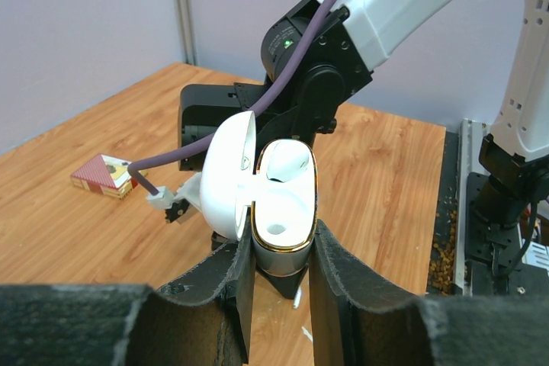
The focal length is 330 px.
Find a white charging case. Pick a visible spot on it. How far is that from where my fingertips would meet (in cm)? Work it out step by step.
Where the fingertips would meet: at (284, 224), depth ≈ 14.9 cm
White charging case: at (237, 190), depth ≈ 10.2 cm
Ahead = object depth - fingertip depth = 10.2 - 14.9 = -4.7 cm
Right of the fingertips ≈ -1.4 cm
Down from the fingertips ≈ -1.6 cm
Straight-line distance = √(ahead² + right² + down²) = √((-4.7)² + (-1.4)² + (-1.6)²) = 5.2 cm
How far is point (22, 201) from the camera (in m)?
0.48
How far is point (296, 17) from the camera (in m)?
0.26
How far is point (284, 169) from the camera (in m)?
0.12
